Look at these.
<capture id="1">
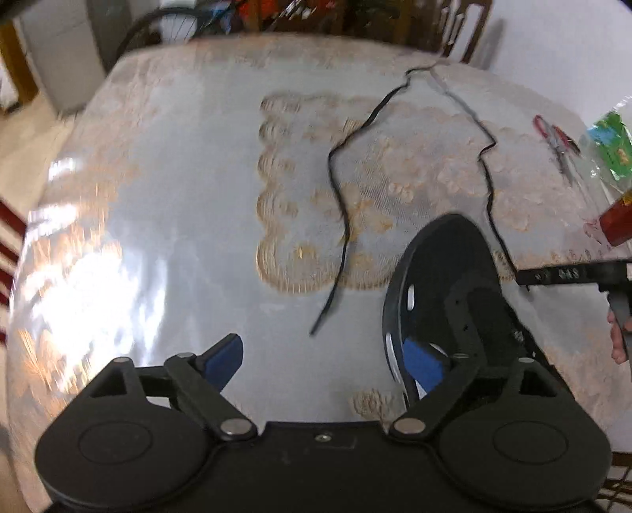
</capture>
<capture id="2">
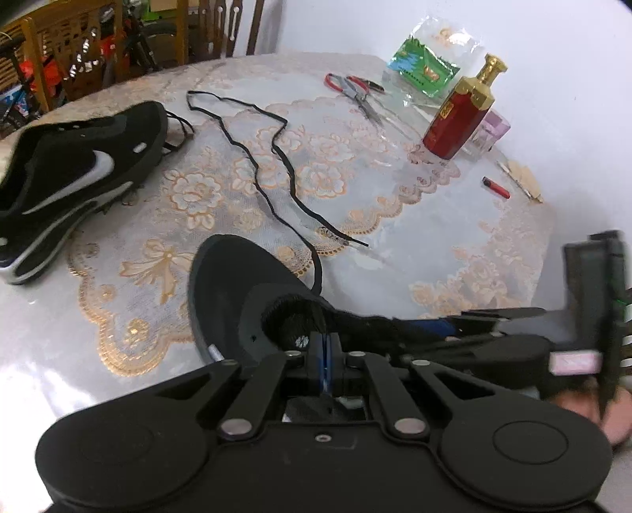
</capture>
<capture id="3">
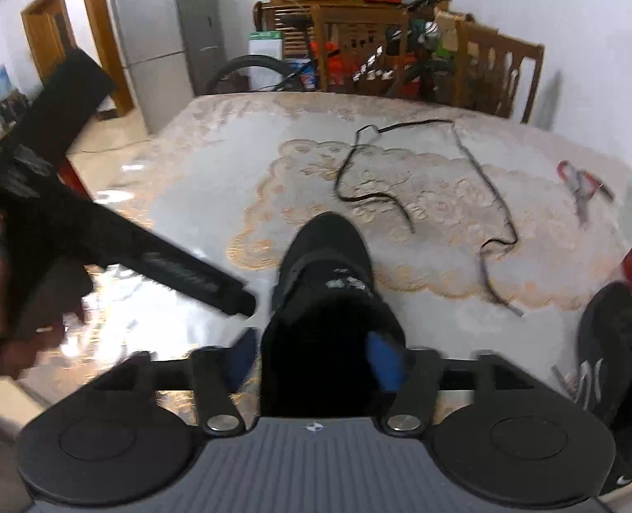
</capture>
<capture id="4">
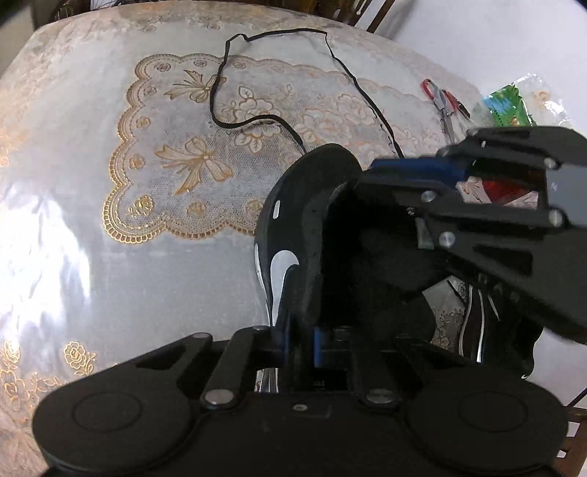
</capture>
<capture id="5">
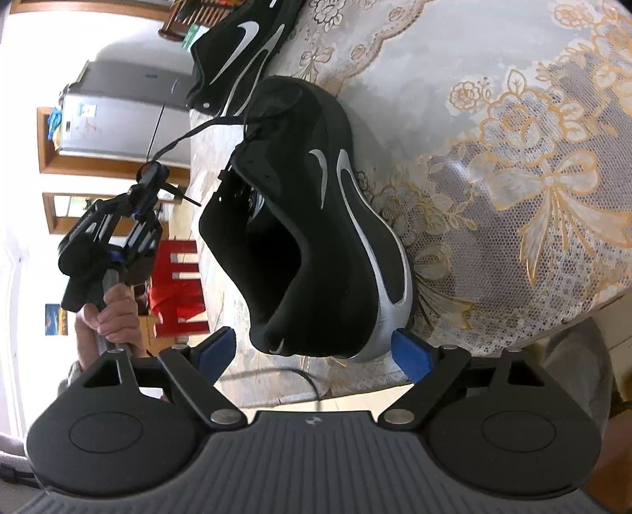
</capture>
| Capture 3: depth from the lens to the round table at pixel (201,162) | 19.7 in. |
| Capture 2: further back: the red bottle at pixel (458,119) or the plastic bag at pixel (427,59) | The plastic bag. |
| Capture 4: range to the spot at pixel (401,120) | 16.4 in. |
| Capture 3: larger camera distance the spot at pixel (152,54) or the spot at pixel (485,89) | The spot at pixel (152,54). |
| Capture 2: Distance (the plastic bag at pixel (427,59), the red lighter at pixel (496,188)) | 18.0 in. |
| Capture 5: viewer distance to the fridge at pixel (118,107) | 57.6 in. |
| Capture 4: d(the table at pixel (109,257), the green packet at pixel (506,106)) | 38.8 in. |
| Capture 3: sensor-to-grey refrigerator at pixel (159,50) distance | 58.3 in. |
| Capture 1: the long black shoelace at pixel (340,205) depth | 11.8 in. |
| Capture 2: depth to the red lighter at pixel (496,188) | 22.0 in. |
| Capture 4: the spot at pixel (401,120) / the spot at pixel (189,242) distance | 15.7 in. |
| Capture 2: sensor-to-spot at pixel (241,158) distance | 14.6 in. |
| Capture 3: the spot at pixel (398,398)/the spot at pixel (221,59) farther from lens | The spot at pixel (221,59). |
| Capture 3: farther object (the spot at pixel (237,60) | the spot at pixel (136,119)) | The spot at pixel (136,119). |
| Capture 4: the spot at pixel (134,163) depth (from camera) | 9.4 in. |
